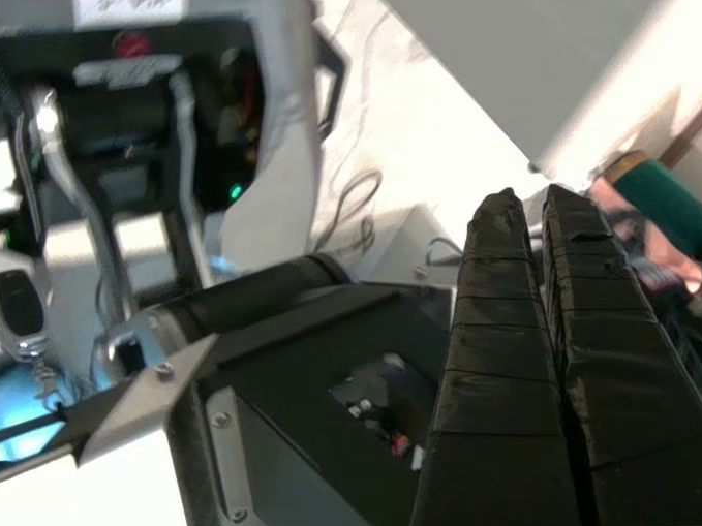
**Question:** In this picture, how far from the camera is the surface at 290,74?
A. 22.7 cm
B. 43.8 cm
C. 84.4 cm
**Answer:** C.

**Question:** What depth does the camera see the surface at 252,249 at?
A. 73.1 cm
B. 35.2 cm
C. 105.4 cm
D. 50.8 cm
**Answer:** C.

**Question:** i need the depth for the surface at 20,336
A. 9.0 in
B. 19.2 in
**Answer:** B.

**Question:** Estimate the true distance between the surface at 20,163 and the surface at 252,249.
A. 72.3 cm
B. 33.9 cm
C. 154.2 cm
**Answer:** B.

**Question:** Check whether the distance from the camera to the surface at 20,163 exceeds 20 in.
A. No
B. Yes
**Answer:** B.

